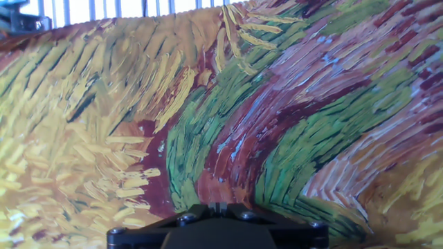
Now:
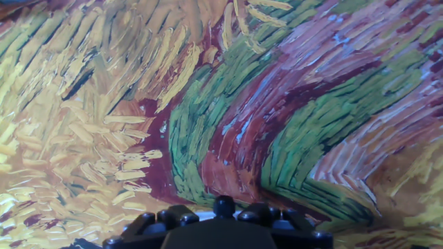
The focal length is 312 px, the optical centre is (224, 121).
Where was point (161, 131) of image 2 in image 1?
[159, 150]
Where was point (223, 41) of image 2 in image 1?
[217, 64]
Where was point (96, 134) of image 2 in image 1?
[98, 154]
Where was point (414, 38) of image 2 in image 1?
[403, 56]
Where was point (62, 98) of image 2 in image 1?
[67, 121]
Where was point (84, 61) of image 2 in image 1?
[86, 85]
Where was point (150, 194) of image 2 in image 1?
[149, 211]
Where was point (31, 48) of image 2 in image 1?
[38, 75]
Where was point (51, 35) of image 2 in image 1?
[56, 62]
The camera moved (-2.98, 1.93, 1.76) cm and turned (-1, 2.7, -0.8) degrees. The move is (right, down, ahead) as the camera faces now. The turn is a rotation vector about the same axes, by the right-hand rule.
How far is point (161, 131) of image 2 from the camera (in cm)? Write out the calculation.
Same point in image 1: (159, 150)
Lens distortion: small
Without the rotation = (159, 150) rotated by (1, -2.7, 0.8) degrees = (143, 144)
Disparity in x = 143 - 161 = -18 px
Pixels from centre = 143 - 224 = -81 px
Depth = (focal length · move right - pixels from centre · move ahead) / disparity = (312 · (-2.98) - (-81) · 1.76) / (-18) = (-929.76 - (-142.56)) / (-18) = -787.2 / (-18) = 43.7 cm
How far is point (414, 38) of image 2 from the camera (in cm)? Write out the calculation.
Same point in image 1: (403, 56)
Lens distortion: small
Without the rotation = (403, 56) rotated by (1, -2.7, 0.8) degrees = (385, 54)
Disparity in x = 385 - 414 = -29 px
Pixels from centre = 385 - 224 = 161 px
Depth = (focal length · move right - pixels from centre · move ahead) / disparity = (312 · (-2.98) - 161 · 1.76) / (-29) = (-929.76 - 283.36) / (-29) = -1213.12 / (-29) = 41.8 cm
